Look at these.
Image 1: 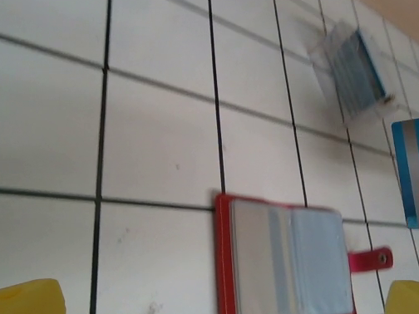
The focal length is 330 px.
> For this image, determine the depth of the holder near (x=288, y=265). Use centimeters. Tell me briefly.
Approximately 26.8 cm.
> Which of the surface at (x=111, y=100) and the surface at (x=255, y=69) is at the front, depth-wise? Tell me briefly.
It's the surface at (x=111, y=100).
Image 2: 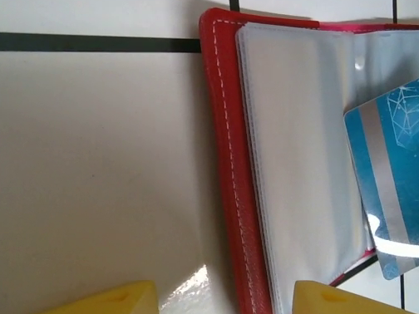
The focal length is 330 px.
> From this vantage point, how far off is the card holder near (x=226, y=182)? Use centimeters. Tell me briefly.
Close to 9.8 cm.
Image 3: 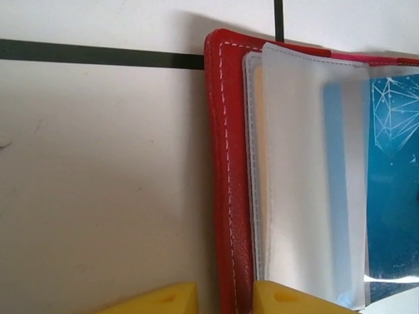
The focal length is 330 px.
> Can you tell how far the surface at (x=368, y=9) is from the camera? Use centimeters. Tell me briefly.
The surface at (x=368, y=9) sits about 13.5 cm away.
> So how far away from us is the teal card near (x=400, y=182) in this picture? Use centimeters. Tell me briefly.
12.2 cm from the camera.
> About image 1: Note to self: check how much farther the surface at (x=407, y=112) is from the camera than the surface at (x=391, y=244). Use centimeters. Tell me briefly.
It's 16.0 cm farther away.
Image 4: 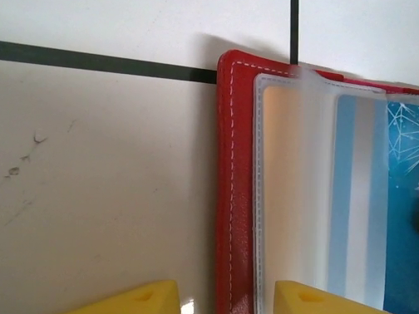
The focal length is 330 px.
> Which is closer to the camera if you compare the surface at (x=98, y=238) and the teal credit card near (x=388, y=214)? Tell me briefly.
Looks like the surface at (x=98, y=238).
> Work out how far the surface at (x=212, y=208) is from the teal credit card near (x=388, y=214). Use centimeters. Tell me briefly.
It comes to 7.2 cm.
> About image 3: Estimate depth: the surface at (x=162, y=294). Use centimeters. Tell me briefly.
Somewhere near 8.0 cm.
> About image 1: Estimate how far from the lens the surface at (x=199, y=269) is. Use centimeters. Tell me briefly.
The depth is 23.2 cm.
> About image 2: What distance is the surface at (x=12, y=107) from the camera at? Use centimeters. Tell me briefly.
Looks like 7.4 cm.
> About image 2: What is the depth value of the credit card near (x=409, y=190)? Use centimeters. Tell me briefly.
The camera is 14.3 cm from the credit card near (x=409, y=190).
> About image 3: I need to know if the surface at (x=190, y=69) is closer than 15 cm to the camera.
yes
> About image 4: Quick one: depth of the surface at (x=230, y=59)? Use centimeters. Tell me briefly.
Somewhere near 8.9 cm.
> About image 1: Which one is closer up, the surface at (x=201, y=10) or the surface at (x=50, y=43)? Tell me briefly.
The surface at (x=50, y=43) is closer to the camera.
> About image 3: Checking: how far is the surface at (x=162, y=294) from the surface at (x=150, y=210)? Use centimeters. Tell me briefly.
~2.1 cm
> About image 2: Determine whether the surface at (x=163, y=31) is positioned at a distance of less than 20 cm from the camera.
yes
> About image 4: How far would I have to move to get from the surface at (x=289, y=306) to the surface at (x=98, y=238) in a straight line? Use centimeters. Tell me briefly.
Roughly 4.9 cm.
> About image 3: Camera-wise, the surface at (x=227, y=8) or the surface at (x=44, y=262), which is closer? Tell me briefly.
The surface at (x=44, y=262), I think.
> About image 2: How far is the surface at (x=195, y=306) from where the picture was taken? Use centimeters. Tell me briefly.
It's 10.1 cm away.
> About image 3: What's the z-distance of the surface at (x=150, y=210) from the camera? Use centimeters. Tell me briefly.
Maybe 8.5 cm.
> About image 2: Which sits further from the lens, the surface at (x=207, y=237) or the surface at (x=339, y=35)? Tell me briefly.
the surface at (x=339, y=35)
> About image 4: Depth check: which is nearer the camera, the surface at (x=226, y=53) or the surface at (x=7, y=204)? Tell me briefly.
Closer: the surface at (x=7, y=204)
